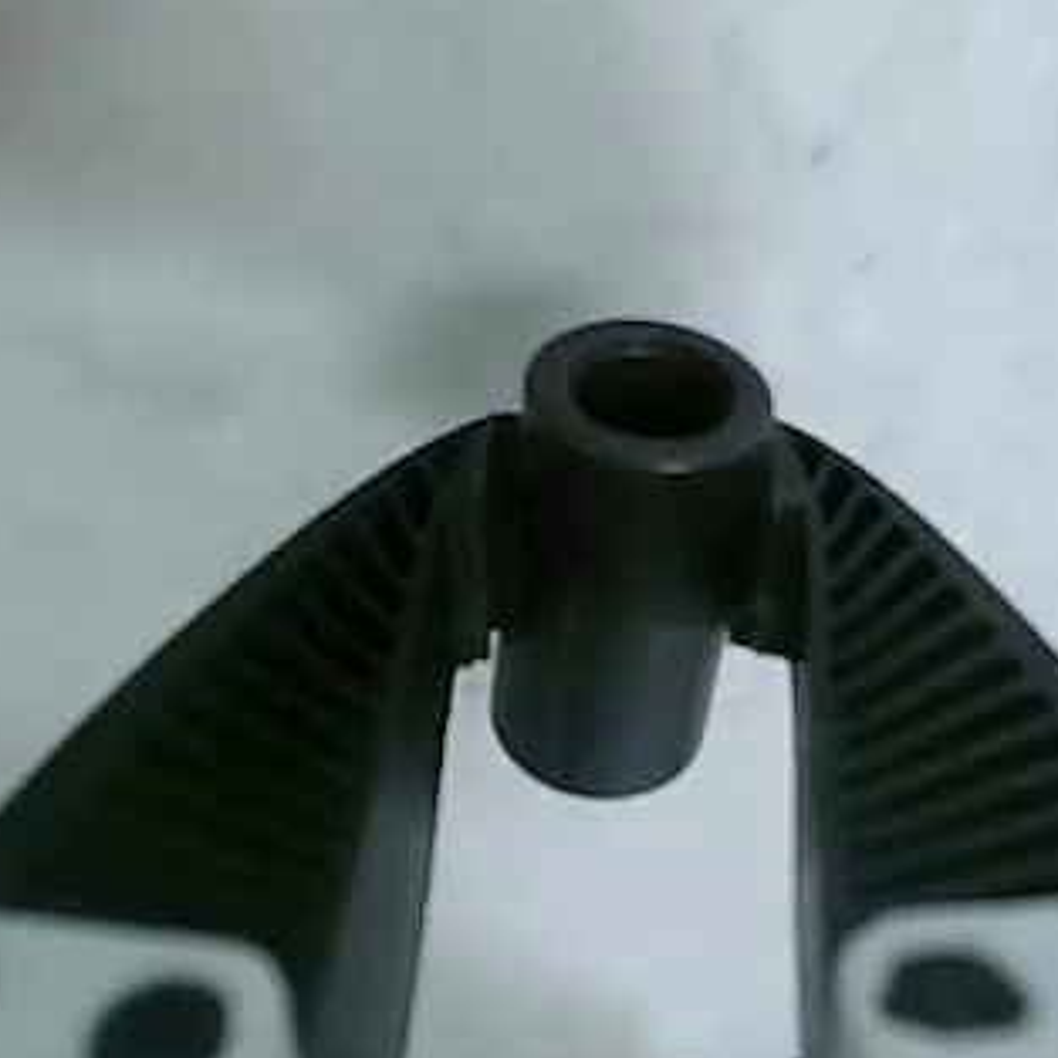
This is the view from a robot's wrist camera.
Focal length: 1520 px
[request] How wide is the black sleeve @ (620,667) where the fingers would close on it?
[reply] 2.5 cm
[request] wondering how long the black sleeve @ (620,667) is
[reply] 4.1 cm
